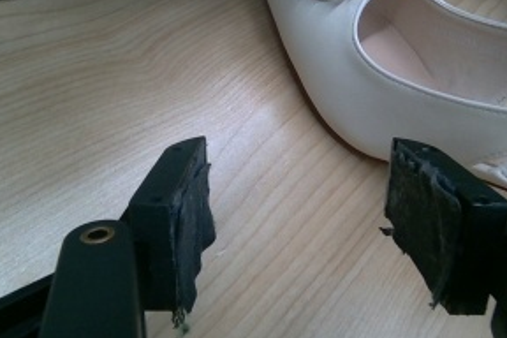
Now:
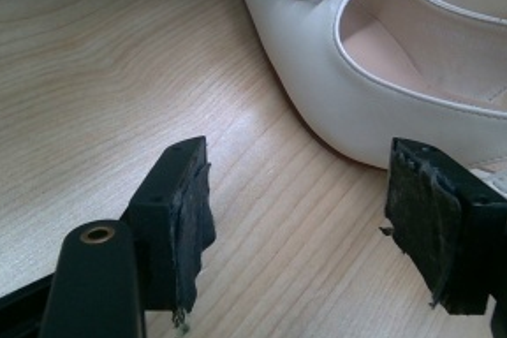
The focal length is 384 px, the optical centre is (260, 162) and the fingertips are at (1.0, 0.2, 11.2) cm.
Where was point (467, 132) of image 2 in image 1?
[477, 128]
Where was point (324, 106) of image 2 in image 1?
[341, 101]
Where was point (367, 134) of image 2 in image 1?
[380, 129]
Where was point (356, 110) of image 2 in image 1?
[371, 105]
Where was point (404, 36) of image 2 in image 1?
[416, 39]
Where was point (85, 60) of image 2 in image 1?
[116, 51]
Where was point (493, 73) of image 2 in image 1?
[502, 76]
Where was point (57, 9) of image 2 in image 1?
[91, 2]
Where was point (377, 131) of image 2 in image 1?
[391, 126]
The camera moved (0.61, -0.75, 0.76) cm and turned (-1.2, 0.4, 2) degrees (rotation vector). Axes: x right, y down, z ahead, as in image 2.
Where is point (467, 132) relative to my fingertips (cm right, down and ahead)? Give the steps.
Match in image 1: (477, 128)
Lens distortion: small
Corrected for the turn = (477, 128) rotated by (1.2, -0.4, -2) degrees = (473, 113)
Shift in y = 113 − 132 = -19 px
Pixels from centre = 113 − 162 = -49 px
Depth = (focal length × move down − pixels from centre × move ahead) ÷ shift = (384 × (-0.75) − (-49) × 0.76) ÷ (-19) = (-288 − (-37.24)) ÷ (-19) = -250.76 ÷ (-19) = 13.2 cm
Right of the camera = (x − centre x) × depth ÷ focal length = (467 − 260) × 13.2 ÷ 384 = 7.1 cm
Down from the camera = (y − centre y) × depth ÷ focal length = (132 − 162) × 13.2 ÷ 384 = -1.0 cm
From the fingertips = (right, down, depth) − fingertips = (7.1, -1.0, 13.2) − (1.0, 0.2, 11.2) = (6.1, -1.2, 2.0) cm
If I closed now, would that point be between the fingertips? no
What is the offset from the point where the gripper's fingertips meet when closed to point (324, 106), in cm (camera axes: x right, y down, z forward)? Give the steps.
Match in image 1: (341, 101)
Lens distortion: small
Corrected for the turn = (341, 101) rotated by (1.2, -0.4, -2) degrees = (336, 90)
Shift in y = 90 − 106 = -16 px
Pixels from centre = 90 − 162 = -72 px
Depth = (focal length × move down − pixels from centre × move ahead) ÷ shift = (384 × (-0.75) − (-72) × 0.76) ÷ (-16) = (-288 − (-54.72)) ÷ (-16) = -233.28 ÷ (-16) = 14.6 cm
Right of the camera = (x − centre x) × depth ÷ focal length = (324 − 260) × 14.6 ÷ 384 = 2.4 cm
Down from the camera = (y − centre y) × depth ÷ focal length = (106 − 162) × 14.6 ÷ 384 = -2.1 cm
From the fingertips = (right, down, depth) − fingertips = (2.4, -2.1, 14.6) − (1.0, 0.2, 11.2) = (1.4, -2.3, 3.4) cm
If I closed now, would that point be between the fingertips? no
